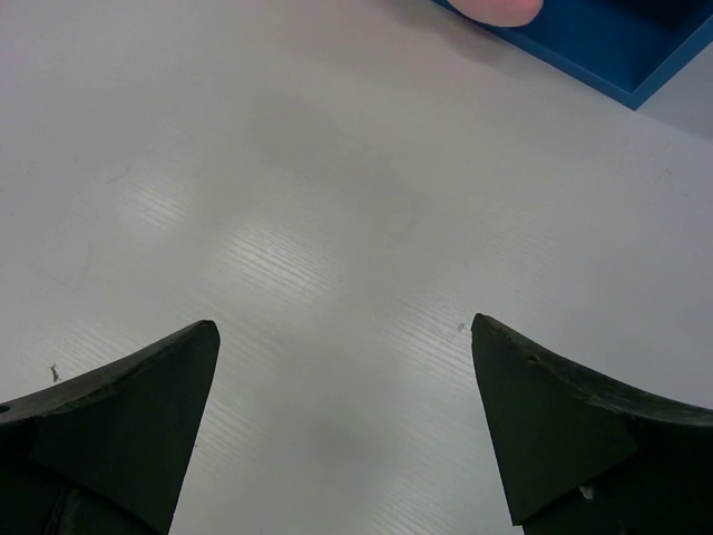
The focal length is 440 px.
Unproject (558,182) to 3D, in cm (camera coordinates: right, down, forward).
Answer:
(14.9, -6.6, 32.7)

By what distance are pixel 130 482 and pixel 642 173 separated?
37.0 cm

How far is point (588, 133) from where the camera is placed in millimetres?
334

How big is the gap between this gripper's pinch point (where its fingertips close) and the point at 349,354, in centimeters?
16.2

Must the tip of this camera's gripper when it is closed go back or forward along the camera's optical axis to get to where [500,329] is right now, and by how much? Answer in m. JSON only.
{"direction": "back", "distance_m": 0.025}

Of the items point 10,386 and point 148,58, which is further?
point 148,58

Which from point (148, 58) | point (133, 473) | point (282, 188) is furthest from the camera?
point (148, 58)

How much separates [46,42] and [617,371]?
51.3cm

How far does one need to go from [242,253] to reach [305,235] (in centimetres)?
4.8

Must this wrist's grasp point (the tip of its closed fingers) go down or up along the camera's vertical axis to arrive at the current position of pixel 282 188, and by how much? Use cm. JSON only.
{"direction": "up", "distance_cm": 8.1}

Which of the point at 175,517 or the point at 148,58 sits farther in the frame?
the point at 148,58

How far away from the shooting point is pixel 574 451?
77 mm

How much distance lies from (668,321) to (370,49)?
30.2cm

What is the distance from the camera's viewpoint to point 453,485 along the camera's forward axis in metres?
0.288

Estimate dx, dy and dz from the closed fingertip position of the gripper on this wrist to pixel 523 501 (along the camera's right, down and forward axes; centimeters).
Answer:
(4.4, 3.5, -4.7)

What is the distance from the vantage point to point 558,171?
1.078 feet

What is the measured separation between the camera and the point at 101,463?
8.3 cm

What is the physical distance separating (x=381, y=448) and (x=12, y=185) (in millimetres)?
342

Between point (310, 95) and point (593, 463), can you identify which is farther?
point (310, 95)

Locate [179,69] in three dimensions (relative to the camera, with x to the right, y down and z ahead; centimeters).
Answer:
(-14.5, -16.3, 35.5)

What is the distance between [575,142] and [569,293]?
118mm

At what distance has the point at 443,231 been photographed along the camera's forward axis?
32.2cm

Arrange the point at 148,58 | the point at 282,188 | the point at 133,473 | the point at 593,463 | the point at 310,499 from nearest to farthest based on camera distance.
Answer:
1. the point at 593,463
2. the point at 133,473
3. the point at 310,499
4. the point at 282,188
5. the point at 148,58

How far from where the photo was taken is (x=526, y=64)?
0.347m

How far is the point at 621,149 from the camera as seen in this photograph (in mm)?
331

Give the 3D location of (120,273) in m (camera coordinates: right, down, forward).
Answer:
(-0.175, 0.002, 0.322)

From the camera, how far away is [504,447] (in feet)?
0.382
